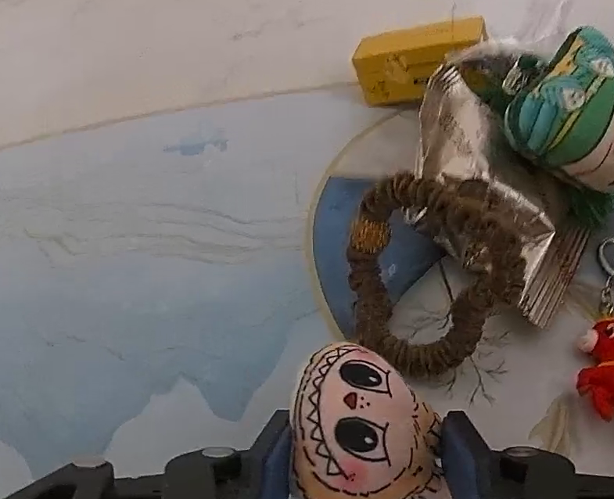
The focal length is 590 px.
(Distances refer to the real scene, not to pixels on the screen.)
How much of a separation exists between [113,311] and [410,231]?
0.128m

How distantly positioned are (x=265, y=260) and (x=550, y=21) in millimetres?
318

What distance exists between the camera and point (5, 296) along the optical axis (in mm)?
237

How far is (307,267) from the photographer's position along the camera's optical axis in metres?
0.239

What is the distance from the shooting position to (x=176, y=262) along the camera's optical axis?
245 millimetres

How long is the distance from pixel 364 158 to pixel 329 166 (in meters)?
0.018

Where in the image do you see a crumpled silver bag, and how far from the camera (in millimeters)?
(470, 171), 205 millimeters

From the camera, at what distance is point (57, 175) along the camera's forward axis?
0.964ft

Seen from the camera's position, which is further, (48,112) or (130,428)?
(48,112)

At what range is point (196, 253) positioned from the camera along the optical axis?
248 mm

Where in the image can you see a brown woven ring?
(423, 281)

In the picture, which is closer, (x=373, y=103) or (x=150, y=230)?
(x=150, y=230)

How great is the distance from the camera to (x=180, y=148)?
0.990ft

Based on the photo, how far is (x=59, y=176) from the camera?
29.4cm

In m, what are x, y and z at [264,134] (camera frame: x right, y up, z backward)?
(-0.023, 0.060, -0.305)

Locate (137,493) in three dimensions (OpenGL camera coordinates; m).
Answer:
(-0.030, -0.042, -0.093)

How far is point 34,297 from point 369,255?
0.145 m

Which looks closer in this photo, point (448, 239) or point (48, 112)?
point (448, 239)

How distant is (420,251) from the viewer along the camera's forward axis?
239 millimetres
